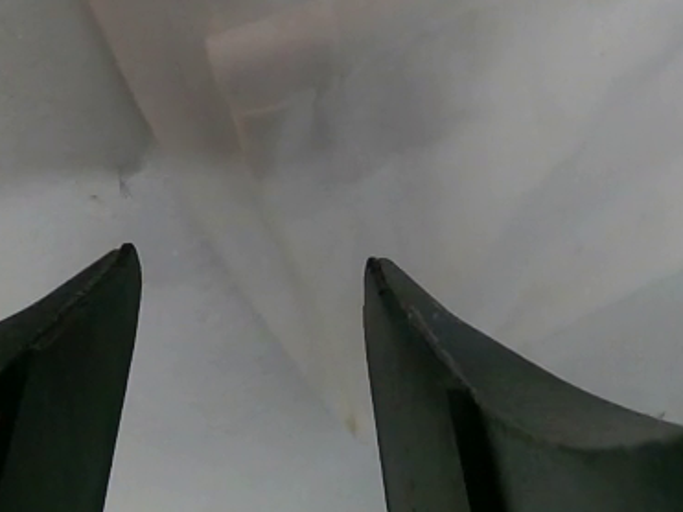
In the left-right direction, the shirt at pixel (x=577, y=107) is displaced from the claw by 8.2 cm right.
The shirt at pixel (x=577, y=107) lies ahead of the gripper tips, along the gripper axis, by 5.3 cm.
